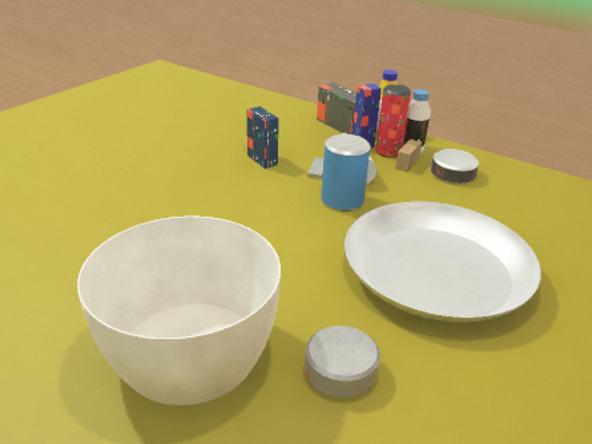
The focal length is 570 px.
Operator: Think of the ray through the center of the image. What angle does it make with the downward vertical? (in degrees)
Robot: 57
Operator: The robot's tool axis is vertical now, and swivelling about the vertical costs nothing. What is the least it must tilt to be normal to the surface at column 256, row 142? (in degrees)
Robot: 90
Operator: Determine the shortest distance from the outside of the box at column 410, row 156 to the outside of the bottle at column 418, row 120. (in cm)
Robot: 1.5
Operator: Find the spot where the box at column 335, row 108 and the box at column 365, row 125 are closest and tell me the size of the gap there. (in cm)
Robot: 3.1
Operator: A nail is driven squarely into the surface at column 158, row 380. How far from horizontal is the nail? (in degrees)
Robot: 12
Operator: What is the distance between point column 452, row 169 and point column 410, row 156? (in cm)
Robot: 8.3
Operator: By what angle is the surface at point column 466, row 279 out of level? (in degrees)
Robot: 0
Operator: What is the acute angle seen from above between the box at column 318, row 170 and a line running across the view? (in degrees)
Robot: 76
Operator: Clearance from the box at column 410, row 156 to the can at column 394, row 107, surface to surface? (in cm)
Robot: 1.1
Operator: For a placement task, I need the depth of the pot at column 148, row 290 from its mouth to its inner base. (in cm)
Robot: 11.9
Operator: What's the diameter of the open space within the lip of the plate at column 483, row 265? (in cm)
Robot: 27.1
